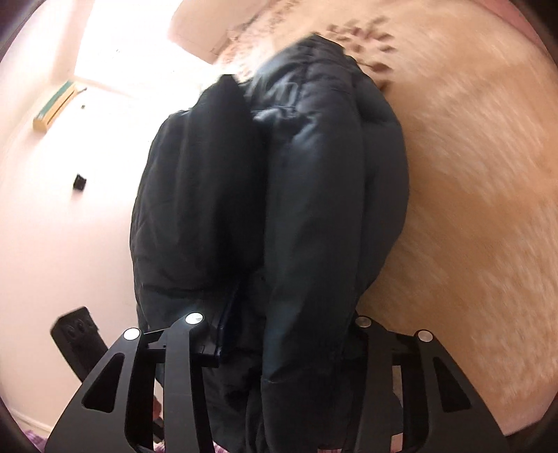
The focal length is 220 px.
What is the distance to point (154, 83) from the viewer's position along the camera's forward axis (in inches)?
84.52

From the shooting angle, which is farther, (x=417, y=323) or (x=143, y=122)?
(x=143, y=122)

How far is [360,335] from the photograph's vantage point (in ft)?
0.248

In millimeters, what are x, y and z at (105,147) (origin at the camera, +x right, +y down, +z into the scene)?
(-1814, -863, 1614)

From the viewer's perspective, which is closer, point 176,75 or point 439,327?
point 439,327

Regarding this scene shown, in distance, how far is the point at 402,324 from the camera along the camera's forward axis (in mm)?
104

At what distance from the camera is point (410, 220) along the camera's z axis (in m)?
0.118

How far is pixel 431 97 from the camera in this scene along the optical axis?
11.0 cm

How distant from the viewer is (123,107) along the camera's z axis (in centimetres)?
180.3

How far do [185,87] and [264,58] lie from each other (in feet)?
10.223

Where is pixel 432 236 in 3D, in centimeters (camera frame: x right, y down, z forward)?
(9.2, 0.5, 10.4)

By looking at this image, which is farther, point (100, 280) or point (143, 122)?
point (143, 122)

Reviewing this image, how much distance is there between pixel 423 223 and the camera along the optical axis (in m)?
0.110

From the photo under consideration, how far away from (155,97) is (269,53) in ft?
8.964

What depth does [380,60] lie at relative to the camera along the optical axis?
15.0 centimetres

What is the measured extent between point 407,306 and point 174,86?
352.5 cm

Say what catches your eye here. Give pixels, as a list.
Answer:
- pale wall (69,208)

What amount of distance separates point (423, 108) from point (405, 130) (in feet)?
0.084
